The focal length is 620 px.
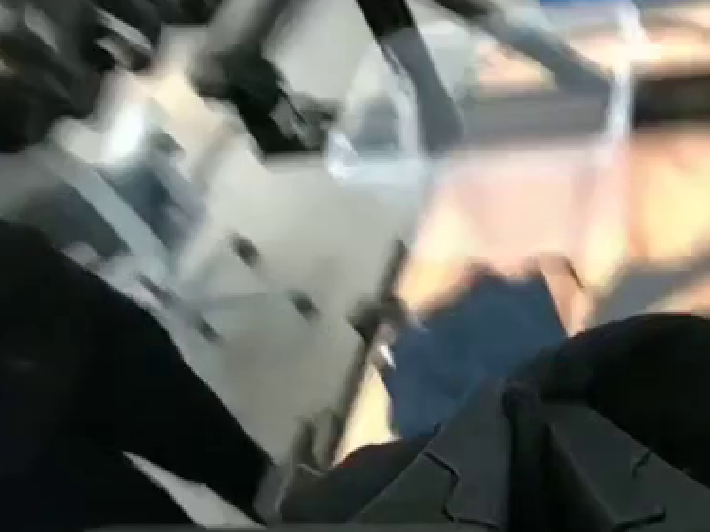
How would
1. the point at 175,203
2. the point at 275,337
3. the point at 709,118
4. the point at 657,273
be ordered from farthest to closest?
the point at 275,337 > the point at 175,203 > the point at 709,118 > the point at 657,273

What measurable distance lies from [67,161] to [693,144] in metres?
1.222

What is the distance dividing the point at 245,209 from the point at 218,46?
1649mm

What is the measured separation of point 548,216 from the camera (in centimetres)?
51.7

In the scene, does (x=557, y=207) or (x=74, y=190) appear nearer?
(x=557, y=207)

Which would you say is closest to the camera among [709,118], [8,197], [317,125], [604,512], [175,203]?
[604,512]

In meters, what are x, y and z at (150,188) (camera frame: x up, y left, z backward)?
(0.178, 0.465, -1.524)

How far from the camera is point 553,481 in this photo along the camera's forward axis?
7.4cm

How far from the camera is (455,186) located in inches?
19.90

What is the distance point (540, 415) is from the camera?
3.26 inches

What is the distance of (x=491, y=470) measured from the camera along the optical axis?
0.067m

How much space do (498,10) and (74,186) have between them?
3.577ft

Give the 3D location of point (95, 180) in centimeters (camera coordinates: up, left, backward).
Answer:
(17.6, 53.4, -139.1)

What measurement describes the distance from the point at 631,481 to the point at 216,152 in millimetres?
2784

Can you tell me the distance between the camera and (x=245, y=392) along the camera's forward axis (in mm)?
1831

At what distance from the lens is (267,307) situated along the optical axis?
1.987 metres

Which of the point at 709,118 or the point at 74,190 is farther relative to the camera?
the point at 74,190

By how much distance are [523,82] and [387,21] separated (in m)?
0.148

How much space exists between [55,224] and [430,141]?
3.363 feet

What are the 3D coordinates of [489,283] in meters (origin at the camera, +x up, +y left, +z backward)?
(-0.015, -0.120, -0.531)

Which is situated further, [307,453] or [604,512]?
[307,453]

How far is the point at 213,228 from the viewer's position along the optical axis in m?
2.396

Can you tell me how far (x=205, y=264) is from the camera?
2.146 metres
